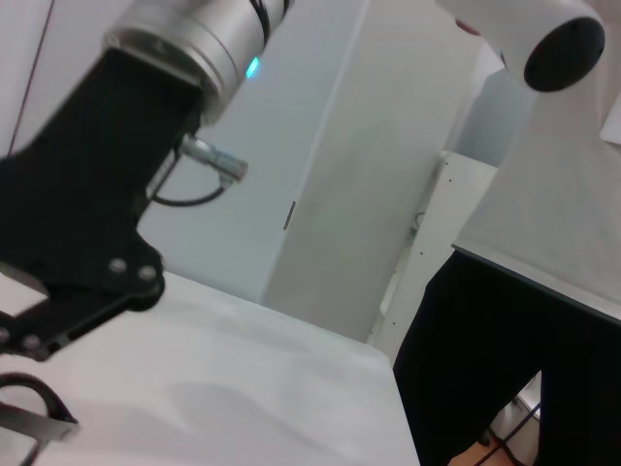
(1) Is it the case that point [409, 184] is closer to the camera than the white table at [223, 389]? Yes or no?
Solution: No.
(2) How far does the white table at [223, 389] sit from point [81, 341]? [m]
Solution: About 0.132 m.
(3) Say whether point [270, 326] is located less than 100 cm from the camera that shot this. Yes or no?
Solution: Yes.
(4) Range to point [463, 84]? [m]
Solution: About 1.704 m.
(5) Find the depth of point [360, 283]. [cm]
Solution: About 183.5 cm.
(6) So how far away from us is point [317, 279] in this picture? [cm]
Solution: About 180.7 cm.
